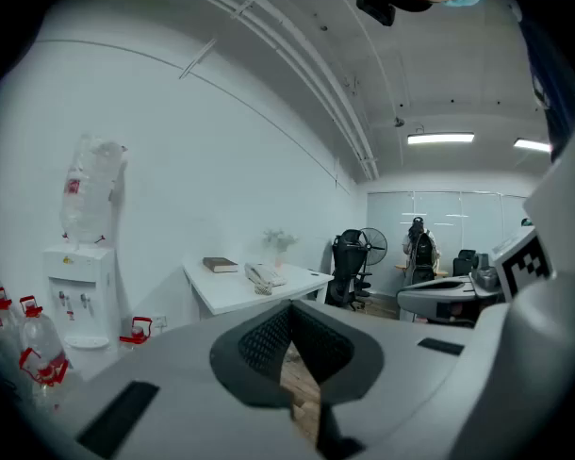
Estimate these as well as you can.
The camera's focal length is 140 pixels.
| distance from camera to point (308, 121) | 1.70 m |
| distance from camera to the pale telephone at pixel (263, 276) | 0.65 m |
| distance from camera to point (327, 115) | 2.12 m |
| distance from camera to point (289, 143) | 1.45 m |
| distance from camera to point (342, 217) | 2.61 m |
